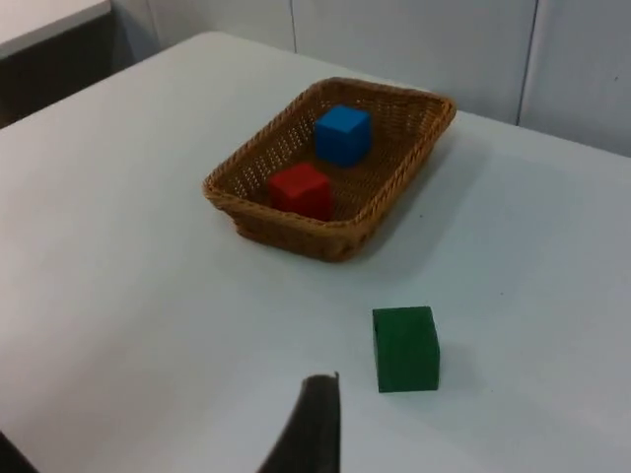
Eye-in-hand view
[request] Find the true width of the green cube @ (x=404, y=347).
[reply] ~50 millimeters
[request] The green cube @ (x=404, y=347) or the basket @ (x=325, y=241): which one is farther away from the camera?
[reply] the basket
